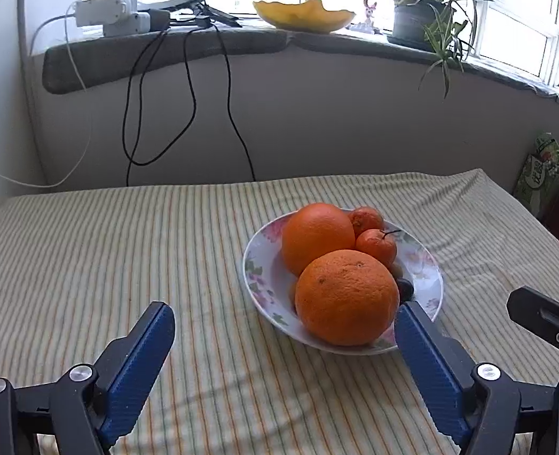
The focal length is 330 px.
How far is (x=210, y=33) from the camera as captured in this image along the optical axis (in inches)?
17.36

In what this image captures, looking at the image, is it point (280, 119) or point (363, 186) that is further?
point (280, 119)

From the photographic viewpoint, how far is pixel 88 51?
0.406 meters

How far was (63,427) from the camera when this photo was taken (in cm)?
5.0

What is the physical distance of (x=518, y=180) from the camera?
2.523ft

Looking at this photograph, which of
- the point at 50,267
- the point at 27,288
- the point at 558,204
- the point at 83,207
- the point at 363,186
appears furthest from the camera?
the point at 558,204

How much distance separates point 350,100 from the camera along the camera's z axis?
0.549 meters

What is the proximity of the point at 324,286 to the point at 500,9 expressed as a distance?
1.838m

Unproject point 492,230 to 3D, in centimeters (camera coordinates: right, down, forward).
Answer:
(29.9, 0.6, 39.2)

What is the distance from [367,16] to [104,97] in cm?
103.4

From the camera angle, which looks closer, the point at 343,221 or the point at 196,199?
the point at 343,221

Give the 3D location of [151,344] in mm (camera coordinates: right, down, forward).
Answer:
(-40, 37, 93)

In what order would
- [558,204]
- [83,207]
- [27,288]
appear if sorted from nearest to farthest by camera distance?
[27,288] → [83,207] → [558,204]

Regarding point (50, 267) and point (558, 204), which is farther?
point (558, 204)

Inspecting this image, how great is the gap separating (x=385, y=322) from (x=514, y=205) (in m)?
0.396

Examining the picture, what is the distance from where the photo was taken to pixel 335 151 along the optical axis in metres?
0.604

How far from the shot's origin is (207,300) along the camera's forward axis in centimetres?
27.9

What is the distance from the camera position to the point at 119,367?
74 mm

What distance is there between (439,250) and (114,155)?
511 mm

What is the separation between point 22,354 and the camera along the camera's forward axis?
0.198 m

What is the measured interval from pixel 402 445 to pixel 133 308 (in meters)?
0.240

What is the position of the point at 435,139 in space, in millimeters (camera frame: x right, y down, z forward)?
(338, -188, 636)

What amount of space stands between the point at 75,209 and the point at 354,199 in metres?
0.365
